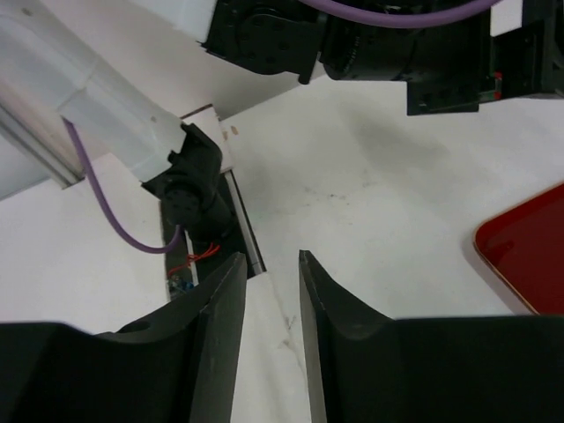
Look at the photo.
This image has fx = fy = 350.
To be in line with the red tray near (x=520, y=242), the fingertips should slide twenty-five centimetres to the right.
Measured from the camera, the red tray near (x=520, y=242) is thirty-five centimetres away.
